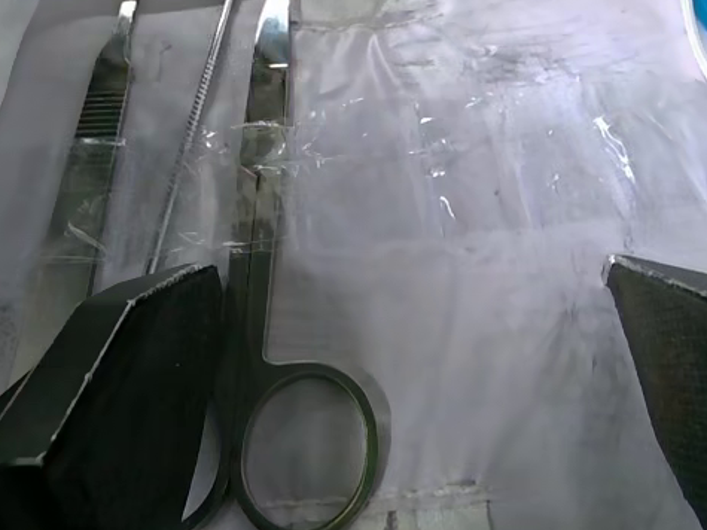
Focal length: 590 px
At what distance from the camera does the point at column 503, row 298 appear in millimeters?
100 mm.

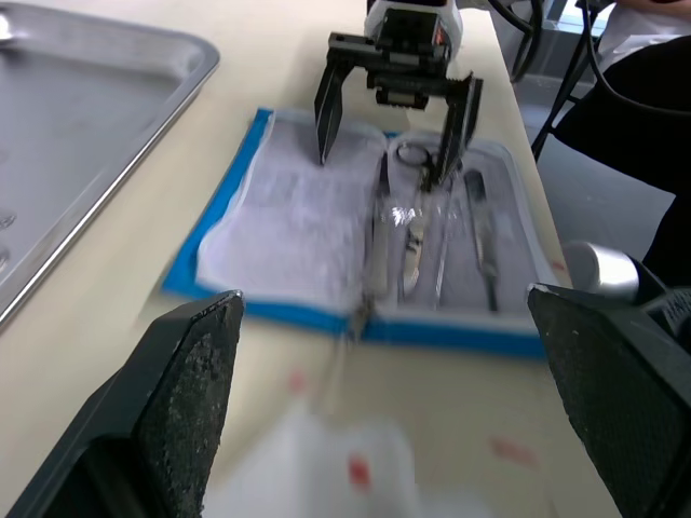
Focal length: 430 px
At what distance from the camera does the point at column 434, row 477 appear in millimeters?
149 mm.

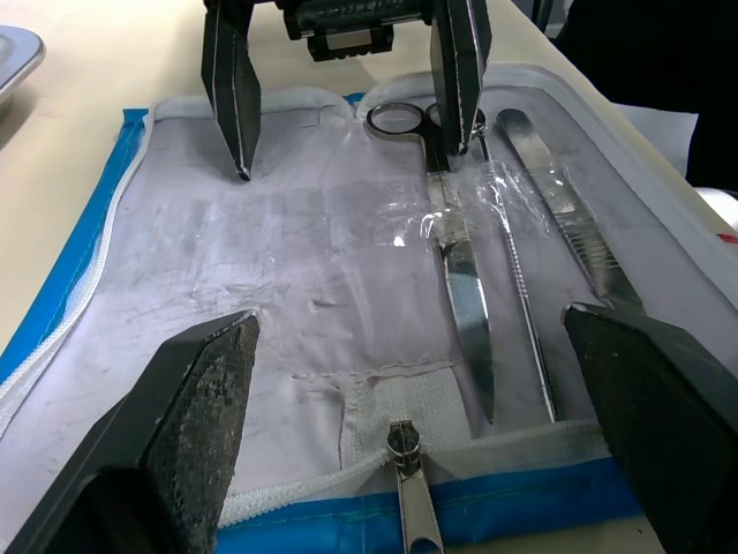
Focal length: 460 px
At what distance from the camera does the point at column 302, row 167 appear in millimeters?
158 mm.

